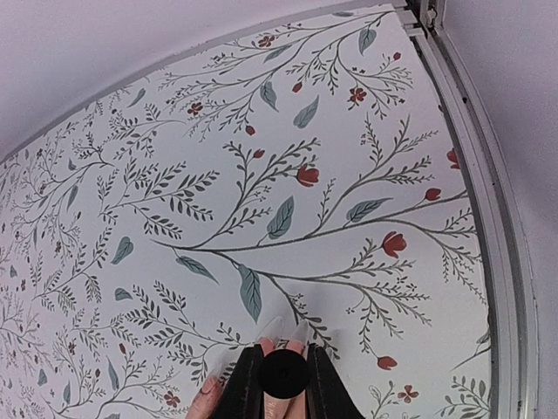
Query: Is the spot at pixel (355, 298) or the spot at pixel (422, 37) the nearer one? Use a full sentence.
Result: Out of the spot at pixel (355, 298) and the spot at pixel (422, 37), closest to the camera is the spot at pixel (355, 298).
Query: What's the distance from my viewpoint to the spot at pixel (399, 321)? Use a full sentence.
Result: From where the picture was taken, the spot at pixel (399, 321) is about 0.16 metres away.
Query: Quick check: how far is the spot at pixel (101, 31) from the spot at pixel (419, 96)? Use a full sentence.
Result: The vector from the spot at pixel (101, 31) to the spot at pixel (419, 96) has a length of 0.33 metres.
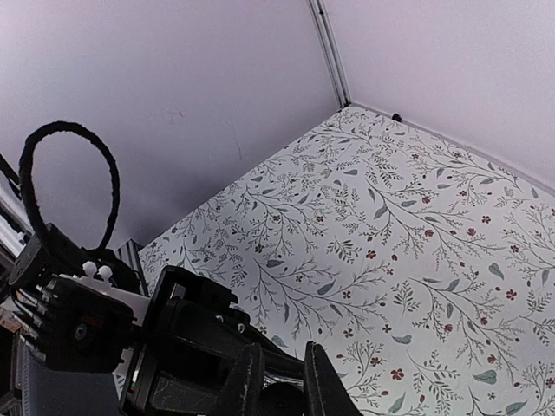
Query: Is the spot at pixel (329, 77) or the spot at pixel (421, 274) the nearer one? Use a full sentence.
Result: Out of the spot at pixel (329, 77) and the spot at pixel (421, 274), closest to the camera is the spot at pixel (421, 274).
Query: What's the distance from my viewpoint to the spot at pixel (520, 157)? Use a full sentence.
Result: From where the picture was taken, the spot at pixel (520, 157) is about 0.44 metres away.
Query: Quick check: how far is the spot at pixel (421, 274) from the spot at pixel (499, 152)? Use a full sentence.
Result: The vector from the spot at pixel (421, 274) to the spot at pixel (499, 152) has a length of 0.33 metres.
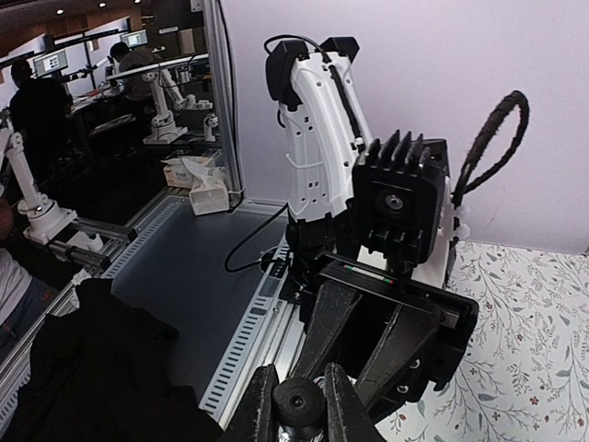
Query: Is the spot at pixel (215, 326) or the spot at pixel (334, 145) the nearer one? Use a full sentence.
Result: Out of the spot at pixel (215, 326) and the spot at pixel (334, 145), closest to the camera is the spot at pixel (334, 145).
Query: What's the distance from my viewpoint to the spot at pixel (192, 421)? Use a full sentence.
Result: From where the picture was taken, the spot at pixel (192, 421) is about 0.33 metres away.
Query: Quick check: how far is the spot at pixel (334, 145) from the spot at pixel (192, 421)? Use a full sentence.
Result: The vector from the spot at pixel (334, 145) to the spot at pixel (192, 421) has a length of 0.37 metres.
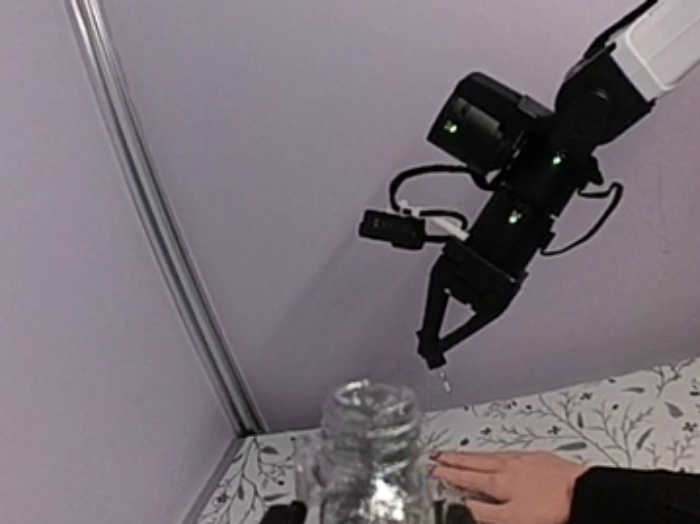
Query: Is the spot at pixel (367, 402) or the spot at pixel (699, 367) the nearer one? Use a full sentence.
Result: Out of the spot at pixel (367, 402) and the spot at pixel (699, 367), closest to the camera is the spot at pixel (367, 402).
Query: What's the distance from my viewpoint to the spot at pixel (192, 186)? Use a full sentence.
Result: From where the picture was taken, the spot at pixel (192, 186) is about 0.79 metres away.
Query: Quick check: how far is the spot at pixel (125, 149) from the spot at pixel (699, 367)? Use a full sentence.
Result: The vector from the spot at pixel (125, 149) to the spot at pixel (699, 367) has a length of 0.71 metres.
